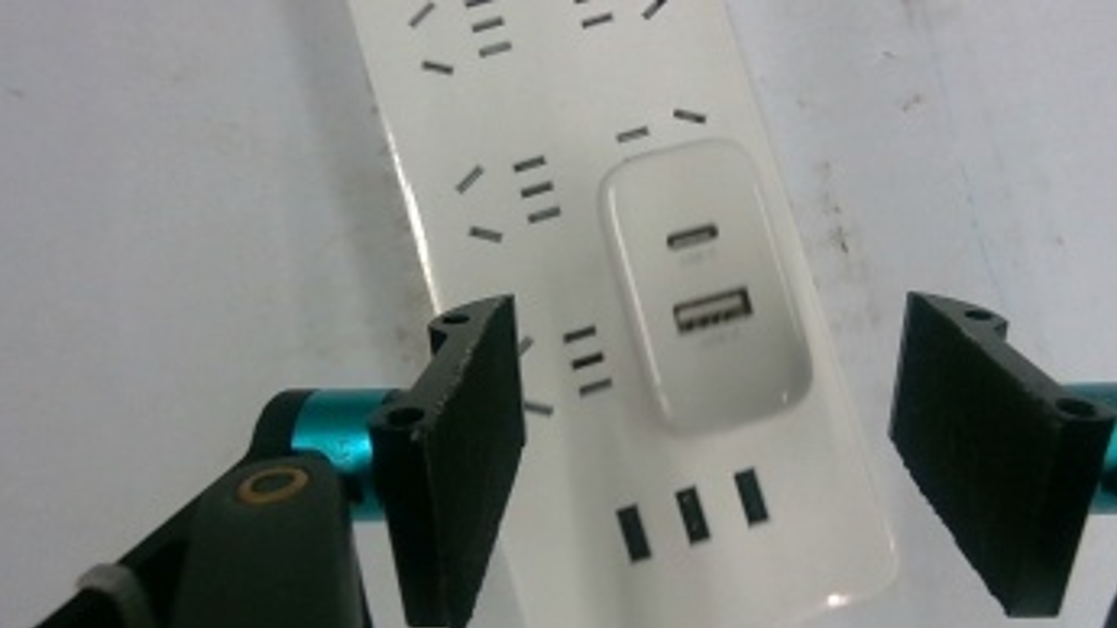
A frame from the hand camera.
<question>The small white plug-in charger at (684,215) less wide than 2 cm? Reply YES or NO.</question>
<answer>NO</answer>
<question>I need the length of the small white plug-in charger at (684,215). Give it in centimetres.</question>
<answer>6.5 cm</answer>
